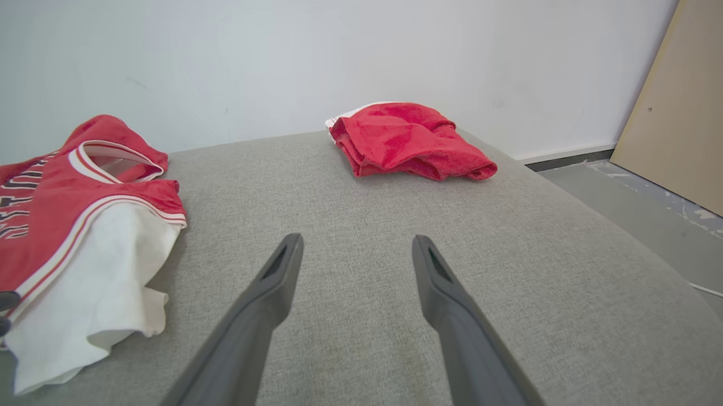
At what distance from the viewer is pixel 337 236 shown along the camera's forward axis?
0.771 feet

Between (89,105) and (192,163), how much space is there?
1.452 feet

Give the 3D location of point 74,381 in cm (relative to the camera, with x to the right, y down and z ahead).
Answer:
(-16.7, 10.4, 15.1)

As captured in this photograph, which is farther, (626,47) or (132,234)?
(626,47)

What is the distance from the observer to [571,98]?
894 mm

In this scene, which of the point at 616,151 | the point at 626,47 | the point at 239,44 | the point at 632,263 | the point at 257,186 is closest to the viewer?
the point at 632,263

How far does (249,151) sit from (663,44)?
1277mm

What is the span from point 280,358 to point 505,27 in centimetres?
88.4

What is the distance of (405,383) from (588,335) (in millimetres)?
119

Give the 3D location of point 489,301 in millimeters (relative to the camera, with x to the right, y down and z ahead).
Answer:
(87, 68, 190)

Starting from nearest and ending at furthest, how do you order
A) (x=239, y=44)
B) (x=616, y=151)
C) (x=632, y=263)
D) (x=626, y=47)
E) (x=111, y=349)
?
1. (x=111, y=349)
2. (x=632, y=263)
3. (x=239, y=44)
4. (x=626, y=47)
5. (x=616, y=151)

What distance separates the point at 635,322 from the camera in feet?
0.568

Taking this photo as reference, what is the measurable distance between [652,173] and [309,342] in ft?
4.444

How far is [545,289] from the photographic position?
19.7cm

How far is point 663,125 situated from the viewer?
0.894 metres

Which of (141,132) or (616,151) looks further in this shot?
(616,151)

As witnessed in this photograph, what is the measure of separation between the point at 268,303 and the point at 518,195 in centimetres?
28.3

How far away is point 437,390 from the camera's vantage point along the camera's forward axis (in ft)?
0.490

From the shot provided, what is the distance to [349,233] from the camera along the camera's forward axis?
0.782 feet

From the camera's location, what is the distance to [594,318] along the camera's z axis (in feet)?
0.583

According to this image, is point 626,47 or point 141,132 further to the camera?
point 626,47

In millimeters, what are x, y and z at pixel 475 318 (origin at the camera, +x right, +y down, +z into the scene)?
(30, 30, 73)

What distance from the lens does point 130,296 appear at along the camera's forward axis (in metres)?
0.149
